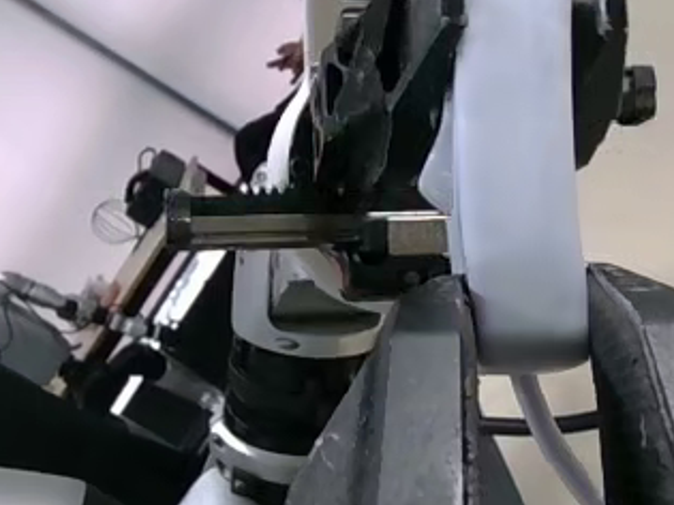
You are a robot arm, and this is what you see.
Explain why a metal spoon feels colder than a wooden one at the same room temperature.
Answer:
Metal conducts heat away from your hand faster than wood does.
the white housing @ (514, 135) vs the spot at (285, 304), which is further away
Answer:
My answer is the spot at (285, 304).
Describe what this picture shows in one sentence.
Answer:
A close-up, tilted view shows dark gripper jaws around a smooth white object, with a white and black robot arm and a cluttered workspace behind them.
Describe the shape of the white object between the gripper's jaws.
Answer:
It is long and straight-sided, with rounded corners at its lower end.
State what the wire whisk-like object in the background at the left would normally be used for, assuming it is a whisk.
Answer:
Beating or mixing food
